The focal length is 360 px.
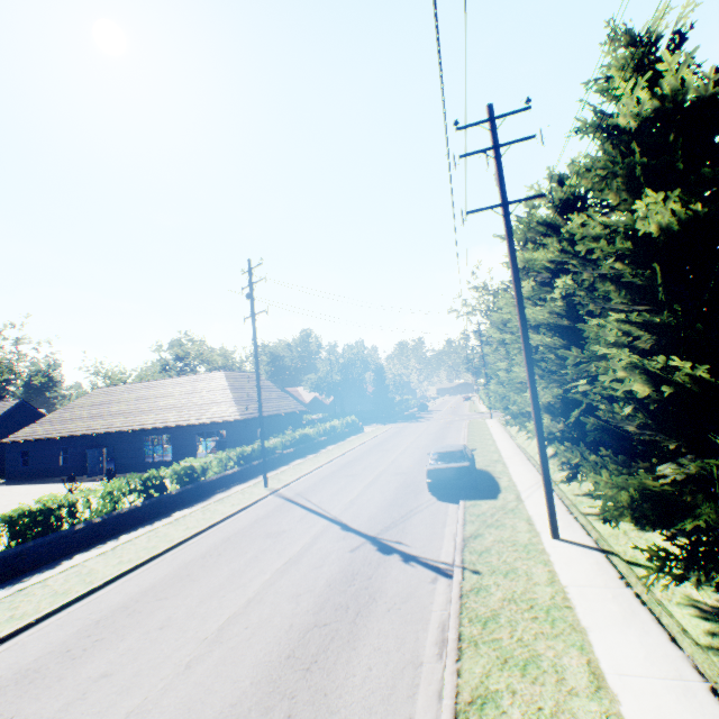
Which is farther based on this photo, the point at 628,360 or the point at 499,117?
the point at 499,117

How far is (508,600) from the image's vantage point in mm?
6723

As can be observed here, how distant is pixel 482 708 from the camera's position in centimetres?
454

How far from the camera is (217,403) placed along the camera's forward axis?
28.3 metres

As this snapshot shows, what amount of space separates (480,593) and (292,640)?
3630 mm

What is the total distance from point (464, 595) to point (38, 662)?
793 centimetres

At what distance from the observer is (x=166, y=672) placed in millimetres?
5906

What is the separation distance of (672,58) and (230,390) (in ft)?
96.5

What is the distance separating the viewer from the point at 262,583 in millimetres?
8539

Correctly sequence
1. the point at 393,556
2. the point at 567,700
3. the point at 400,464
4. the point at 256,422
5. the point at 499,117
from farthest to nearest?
the point at 256,422
the point at 400,464
the point at 499,117
the point at 393,556
the point at 567,700

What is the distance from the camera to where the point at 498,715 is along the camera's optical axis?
14.5 feet

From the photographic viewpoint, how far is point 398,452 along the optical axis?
25.4 metres

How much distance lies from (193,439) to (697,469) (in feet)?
92.7

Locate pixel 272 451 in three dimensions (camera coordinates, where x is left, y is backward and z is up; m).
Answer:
(6.52, -26.92, -6.86)

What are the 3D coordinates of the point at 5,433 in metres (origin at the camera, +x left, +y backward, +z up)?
(38.17, -38.72, -7.93)

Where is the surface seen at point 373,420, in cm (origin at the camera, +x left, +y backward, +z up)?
(-228, -5831, -993)

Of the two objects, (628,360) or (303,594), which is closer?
(628,360)

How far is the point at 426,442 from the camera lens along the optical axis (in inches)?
1141

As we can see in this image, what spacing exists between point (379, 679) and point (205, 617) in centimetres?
407

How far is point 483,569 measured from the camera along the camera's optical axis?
796 centimetres

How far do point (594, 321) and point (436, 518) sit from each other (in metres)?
7.81

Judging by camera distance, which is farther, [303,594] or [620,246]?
[303,594]

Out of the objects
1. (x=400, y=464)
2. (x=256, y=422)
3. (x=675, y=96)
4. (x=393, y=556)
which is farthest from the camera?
(x=256, y=422)
